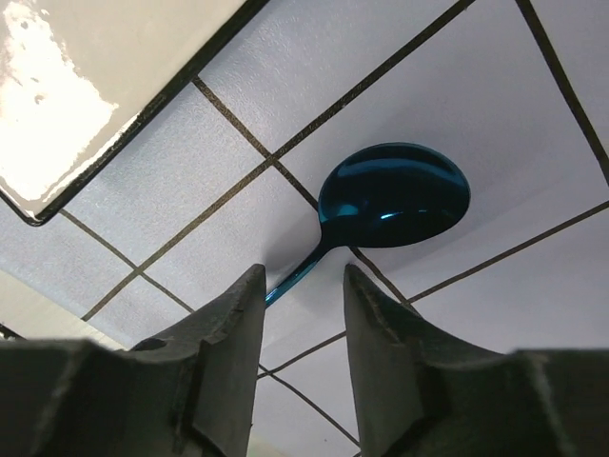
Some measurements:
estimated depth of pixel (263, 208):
0.137m
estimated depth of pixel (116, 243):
0.154m
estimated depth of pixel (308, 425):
0.215m
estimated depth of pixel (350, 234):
0.133m
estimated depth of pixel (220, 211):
0.140m
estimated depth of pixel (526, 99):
0.108m
